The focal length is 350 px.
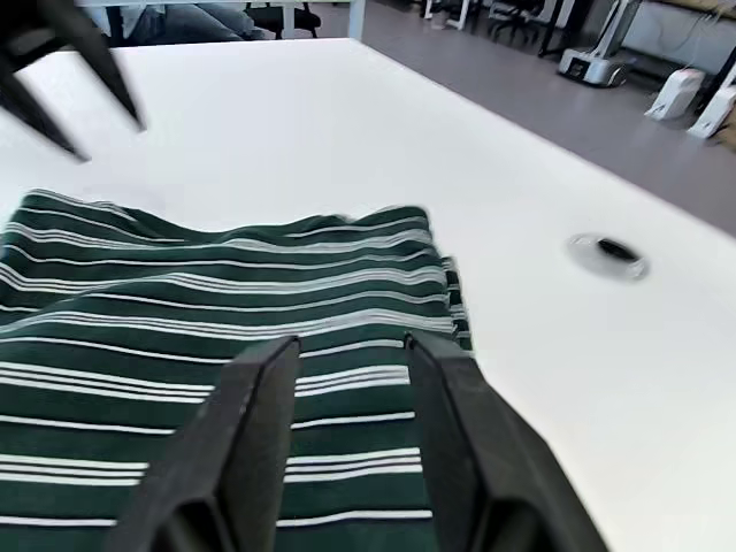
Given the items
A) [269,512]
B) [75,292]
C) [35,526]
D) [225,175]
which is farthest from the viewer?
[225,175]

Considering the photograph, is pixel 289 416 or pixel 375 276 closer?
pixel 289 416

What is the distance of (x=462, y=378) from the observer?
70 mm

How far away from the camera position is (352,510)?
0.526 feet

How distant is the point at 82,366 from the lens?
0.613ft

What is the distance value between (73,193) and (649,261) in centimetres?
51.4

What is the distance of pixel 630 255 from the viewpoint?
12.72 inches

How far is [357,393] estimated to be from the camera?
18.9 cm

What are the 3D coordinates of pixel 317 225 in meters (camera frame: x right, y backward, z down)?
(-0.040, -0.294, -0.062)

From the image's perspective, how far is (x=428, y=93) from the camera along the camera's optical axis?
0.535m

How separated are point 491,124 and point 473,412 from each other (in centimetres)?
52.4

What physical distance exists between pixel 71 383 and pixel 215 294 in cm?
8.7

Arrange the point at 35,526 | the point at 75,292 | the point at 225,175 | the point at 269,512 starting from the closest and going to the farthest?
the point at 269,512, the point at 35,526, the point at 75,292, the point at 225,175

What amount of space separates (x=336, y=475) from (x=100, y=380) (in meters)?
0.133

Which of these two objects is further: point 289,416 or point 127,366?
point 127,366

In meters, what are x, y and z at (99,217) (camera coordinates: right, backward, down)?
(-0.206, -0.270, -0.063)

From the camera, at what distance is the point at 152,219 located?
0.918 feet

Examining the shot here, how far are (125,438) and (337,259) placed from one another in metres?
0.169

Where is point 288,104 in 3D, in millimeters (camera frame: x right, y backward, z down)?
(-102, -460, -257)

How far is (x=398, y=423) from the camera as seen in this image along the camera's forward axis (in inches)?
7.20

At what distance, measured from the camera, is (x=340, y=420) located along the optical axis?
0.183 metres

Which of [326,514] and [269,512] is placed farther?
[326,514]

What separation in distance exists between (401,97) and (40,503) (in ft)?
1.871
